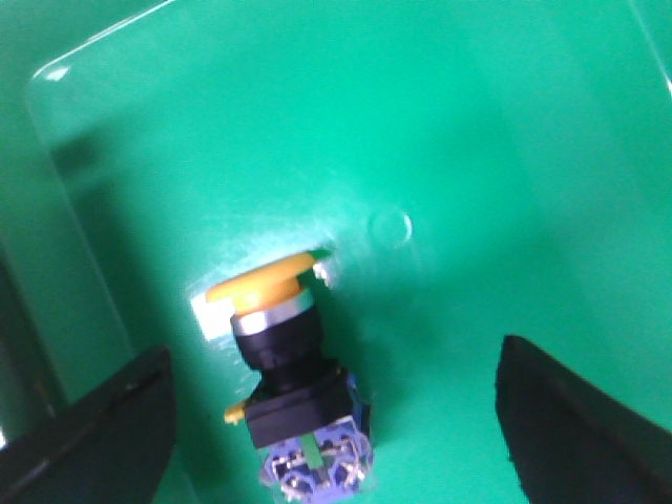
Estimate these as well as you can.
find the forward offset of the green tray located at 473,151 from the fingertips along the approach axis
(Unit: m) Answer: 0.090 meters.
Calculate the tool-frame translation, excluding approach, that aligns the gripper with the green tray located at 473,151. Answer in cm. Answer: 4.7 centimeters to the right / 3.5 centimeters up.
